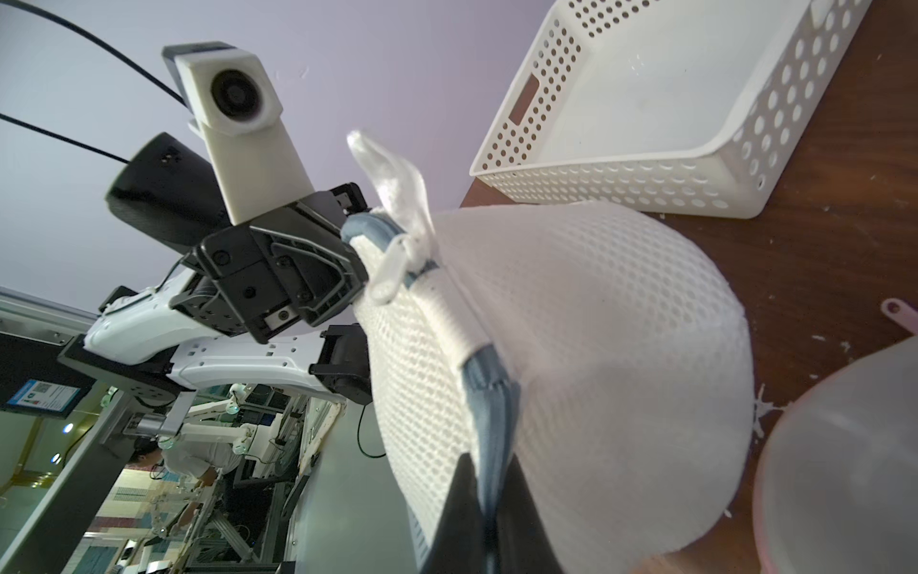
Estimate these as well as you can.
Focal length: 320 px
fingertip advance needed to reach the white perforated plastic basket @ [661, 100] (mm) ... 306
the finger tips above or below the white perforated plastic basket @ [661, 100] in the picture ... below
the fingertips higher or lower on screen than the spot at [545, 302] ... lower
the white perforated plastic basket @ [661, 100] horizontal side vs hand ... right
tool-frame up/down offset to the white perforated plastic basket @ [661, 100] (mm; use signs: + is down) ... -103
